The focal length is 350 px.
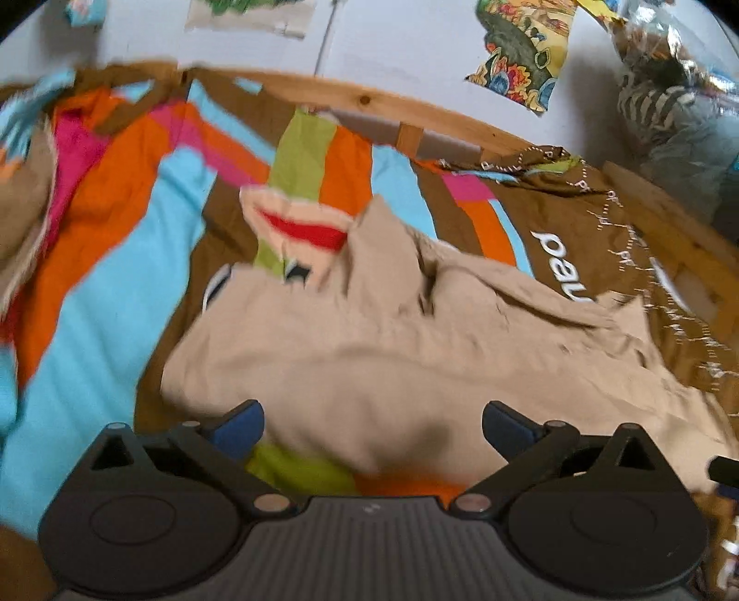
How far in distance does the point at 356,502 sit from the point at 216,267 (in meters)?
0.258

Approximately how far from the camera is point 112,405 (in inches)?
5.06

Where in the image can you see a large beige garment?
(370,352)

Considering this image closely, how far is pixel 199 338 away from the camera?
7.62 inches

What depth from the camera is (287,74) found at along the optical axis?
1.643 ft

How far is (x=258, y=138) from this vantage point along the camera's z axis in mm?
399

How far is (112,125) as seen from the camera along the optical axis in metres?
0.245

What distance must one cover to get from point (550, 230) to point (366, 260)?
42.2 centimetres

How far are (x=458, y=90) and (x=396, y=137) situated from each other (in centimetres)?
20.6

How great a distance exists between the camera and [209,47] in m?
0.466

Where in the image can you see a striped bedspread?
(111, 287)

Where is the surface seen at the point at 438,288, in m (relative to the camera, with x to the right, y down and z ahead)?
(0.063, -0.031, 0.331)

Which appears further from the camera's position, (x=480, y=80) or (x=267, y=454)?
(x=480, y=80)

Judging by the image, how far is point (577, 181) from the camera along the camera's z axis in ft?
1.921

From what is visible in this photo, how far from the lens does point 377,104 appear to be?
0.569 m

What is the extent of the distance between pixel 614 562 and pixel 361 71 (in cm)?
77.9

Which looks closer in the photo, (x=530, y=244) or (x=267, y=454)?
(x=267, y=454)

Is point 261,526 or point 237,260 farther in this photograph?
point 237,260

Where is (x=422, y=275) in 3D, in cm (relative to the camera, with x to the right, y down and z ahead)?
(5.4, -5.1, 38.3)
